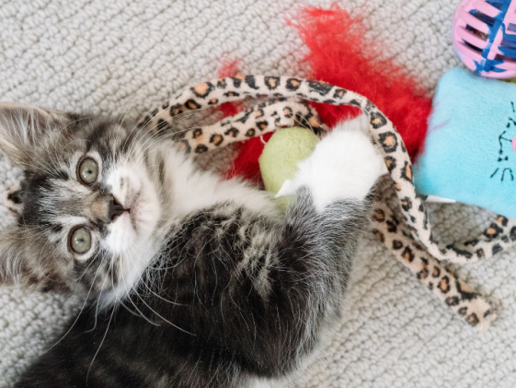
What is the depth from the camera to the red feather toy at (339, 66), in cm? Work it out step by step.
Edges: (238, 146), (422, 146)
Real size across the view ≈ 8.1 cm
Size in the image = 422 − 238 = 184 px
Focal length ≈ 1150 px
Depth = focal length × real size / size in the image = 1150 × 8.1 / 184 = 50.6 cm
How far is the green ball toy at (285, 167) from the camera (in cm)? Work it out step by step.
Edges: (309, 129), (276, 202)
Real size across the view ≈ 3.4 cm
Size in the image = √((309 − 276)² + (202 − 129)²) = 80 px
Depth = focal length × real size / size in the image = 1150 × 3.4 / 80 = 48.9 cm
